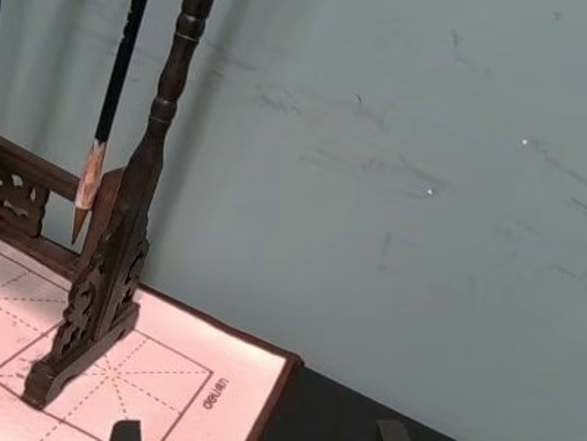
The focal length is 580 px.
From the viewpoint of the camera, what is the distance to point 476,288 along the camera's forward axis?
1.299ft

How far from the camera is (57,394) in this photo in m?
0.30

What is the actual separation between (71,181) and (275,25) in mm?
168

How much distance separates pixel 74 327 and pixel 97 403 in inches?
1.95

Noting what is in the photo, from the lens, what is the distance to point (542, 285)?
38.7 cm

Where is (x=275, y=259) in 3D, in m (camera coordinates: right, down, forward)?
(-0.014, 0.028, 0.419)

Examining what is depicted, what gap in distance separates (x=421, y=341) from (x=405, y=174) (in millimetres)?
119

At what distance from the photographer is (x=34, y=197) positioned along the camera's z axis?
318 mm

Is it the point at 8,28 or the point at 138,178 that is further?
the point at 8,28

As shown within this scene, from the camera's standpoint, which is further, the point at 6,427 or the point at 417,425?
the point at 417,425

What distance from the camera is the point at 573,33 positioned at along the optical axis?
35.0 centimetres

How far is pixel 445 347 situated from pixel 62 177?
0.908 feet

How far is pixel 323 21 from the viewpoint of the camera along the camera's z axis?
372 millimetres

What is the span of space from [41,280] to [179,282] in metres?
0.10

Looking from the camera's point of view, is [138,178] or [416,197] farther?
[416,197]

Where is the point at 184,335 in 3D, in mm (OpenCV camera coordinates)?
(-77, 81, 395)

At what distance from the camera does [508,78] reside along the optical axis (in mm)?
361

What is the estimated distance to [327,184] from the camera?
398 millimetres

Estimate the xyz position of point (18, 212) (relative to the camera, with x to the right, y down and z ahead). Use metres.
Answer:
(-0.160, -0.005, 0.322)

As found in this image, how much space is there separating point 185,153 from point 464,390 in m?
0.26

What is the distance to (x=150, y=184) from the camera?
0.29 metres
